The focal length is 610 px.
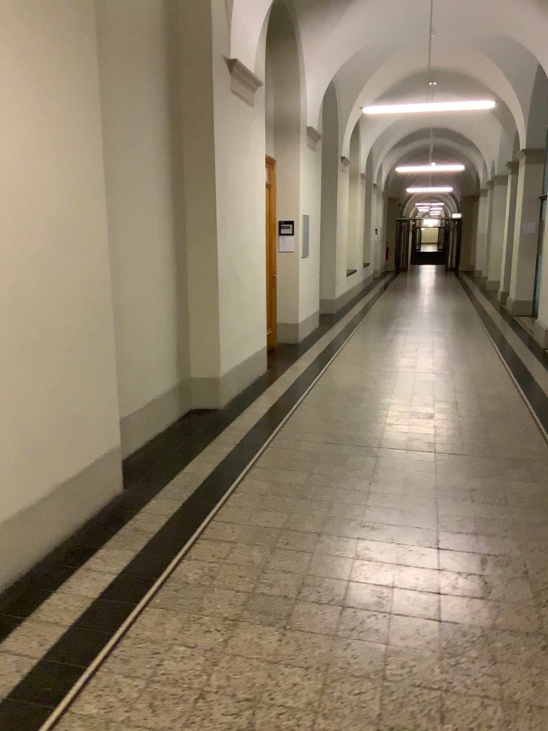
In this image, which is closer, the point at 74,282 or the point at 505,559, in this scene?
the point at 505,559

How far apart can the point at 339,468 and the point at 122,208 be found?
2.28 metres

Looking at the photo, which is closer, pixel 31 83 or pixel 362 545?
pixel 31 83

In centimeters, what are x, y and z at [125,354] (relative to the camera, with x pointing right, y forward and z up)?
(-103, 422, 2)

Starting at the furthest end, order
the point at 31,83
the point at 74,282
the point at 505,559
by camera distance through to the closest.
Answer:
the point at 74,282 > the point at 505,559 > the point at 31,83

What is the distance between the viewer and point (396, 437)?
4664mm

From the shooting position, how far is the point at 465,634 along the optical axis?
2.39 m

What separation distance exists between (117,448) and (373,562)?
174cm

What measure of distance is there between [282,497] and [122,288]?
5.76 ft

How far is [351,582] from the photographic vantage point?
2.74 meters

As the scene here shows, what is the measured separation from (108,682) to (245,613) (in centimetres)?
61

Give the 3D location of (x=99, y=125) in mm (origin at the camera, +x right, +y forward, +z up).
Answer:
(-937, 3285, 1255)

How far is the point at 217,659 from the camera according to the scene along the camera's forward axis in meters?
2.25

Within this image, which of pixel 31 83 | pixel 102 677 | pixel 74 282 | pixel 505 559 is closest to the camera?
pixel 102 677

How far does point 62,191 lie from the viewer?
9.74 ft

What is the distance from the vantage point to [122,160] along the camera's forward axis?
13.5ft

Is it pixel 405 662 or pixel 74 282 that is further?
pixel 74 282

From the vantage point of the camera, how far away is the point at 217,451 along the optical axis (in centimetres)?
434

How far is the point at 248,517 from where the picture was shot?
11.1 ft

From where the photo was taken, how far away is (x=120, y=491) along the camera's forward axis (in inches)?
146

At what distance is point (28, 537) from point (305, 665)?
4.66 ft

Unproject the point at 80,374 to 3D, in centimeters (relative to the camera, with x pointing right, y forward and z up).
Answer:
(-103, 323, -9)

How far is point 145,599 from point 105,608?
0.17 m
